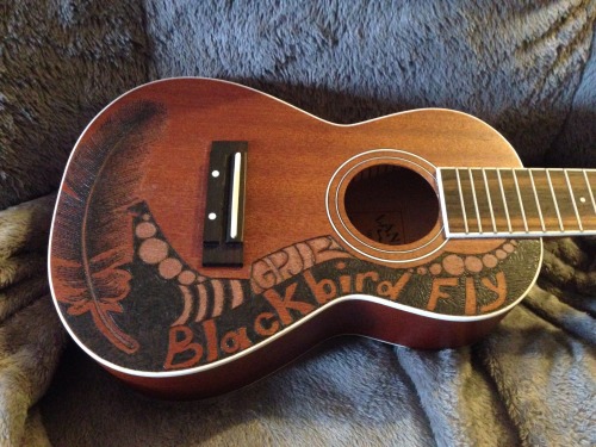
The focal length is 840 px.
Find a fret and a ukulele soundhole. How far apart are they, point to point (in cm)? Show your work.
Fret: pixel (475, 200), depth ≈ 51.4 cm
Ukulele soundhole: pixel (391, 204), depth ≈ 56.4 cm
Gap across the image ≈ 4.6 cm
Depth gap = 56.4 - 51.4 = 5.0 cm
Distance = √(gap across the image² + depth gap²) = √(4.6² + 5.0²) = 6.8 cm
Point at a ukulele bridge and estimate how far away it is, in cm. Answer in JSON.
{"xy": [225, 205], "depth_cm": 51.2}
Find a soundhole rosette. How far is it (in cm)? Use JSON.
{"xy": [386, 206], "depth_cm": 56.5}
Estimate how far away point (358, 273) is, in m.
0.50
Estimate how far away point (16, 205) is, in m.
0.54
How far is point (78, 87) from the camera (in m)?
0.53
